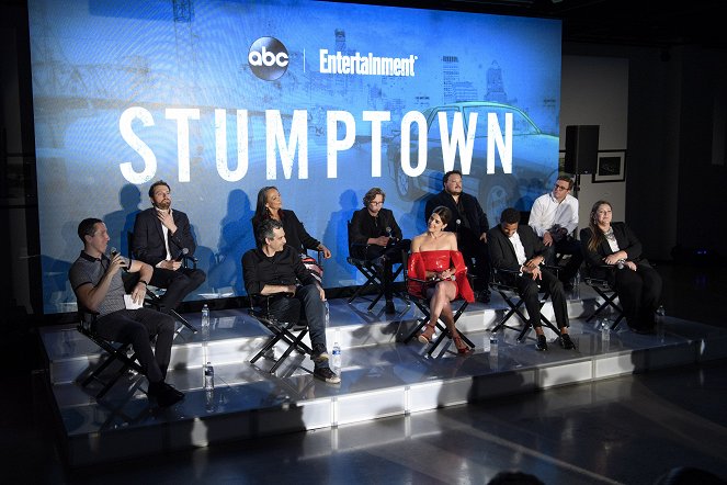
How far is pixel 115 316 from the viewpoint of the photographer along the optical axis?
5512 millimetres

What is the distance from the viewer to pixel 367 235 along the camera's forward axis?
25.0 feet

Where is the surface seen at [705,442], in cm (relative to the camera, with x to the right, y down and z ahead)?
(213, 124, 513)

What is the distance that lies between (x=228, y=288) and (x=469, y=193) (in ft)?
9.21

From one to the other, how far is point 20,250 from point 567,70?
7013 millimetres

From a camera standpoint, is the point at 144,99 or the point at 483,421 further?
the point at 144,99

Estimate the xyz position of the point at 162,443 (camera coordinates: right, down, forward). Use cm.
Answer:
(-122, 122, 502)

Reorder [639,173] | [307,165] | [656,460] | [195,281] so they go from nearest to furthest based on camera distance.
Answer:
1. [656,460]
2. [195,281]
3. [307,165]
4. [639,173]

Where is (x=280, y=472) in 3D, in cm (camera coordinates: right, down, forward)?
(-48, 131, 471)

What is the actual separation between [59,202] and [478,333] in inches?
149

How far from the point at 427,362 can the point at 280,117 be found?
2.80 metres

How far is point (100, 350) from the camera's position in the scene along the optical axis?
6.20m

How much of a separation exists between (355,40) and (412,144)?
1.19 meters

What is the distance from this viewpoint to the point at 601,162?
11047 mm

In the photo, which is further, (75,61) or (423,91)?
(423,91)

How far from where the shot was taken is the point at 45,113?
6.77m

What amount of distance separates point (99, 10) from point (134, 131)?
3.37ft

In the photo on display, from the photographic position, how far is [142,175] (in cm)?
716

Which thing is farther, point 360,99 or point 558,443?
point 360,99

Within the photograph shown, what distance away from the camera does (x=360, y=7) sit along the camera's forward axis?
26.3ft

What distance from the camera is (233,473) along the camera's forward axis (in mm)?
4703

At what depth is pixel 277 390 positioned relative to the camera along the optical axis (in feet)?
18.5

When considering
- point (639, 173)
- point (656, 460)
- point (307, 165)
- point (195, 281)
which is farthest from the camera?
point (639, 173)
